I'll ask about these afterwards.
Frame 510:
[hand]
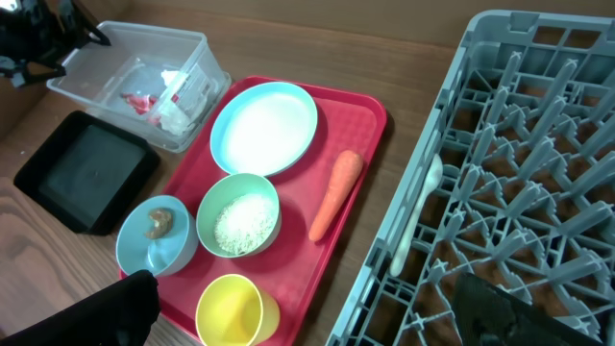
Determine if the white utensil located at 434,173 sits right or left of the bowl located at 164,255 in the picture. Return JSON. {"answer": "right"}
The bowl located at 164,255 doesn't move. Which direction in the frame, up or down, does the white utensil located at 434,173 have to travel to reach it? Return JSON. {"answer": "down"}
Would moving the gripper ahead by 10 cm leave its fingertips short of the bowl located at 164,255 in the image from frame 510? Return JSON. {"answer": true}
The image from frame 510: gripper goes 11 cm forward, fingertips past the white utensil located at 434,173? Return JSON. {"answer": false}
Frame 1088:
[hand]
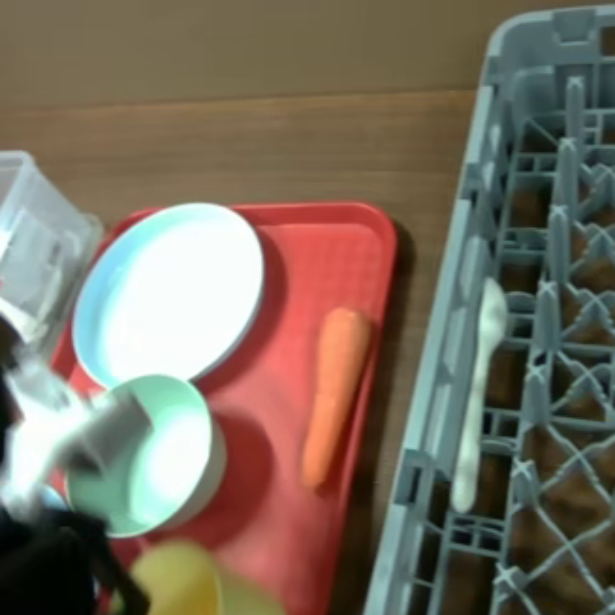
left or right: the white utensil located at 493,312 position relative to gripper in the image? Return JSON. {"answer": "right"}
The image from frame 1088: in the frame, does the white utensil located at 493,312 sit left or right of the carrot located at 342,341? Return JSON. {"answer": "right"}
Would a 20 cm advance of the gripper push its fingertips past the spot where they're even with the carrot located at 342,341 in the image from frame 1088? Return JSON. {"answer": false}
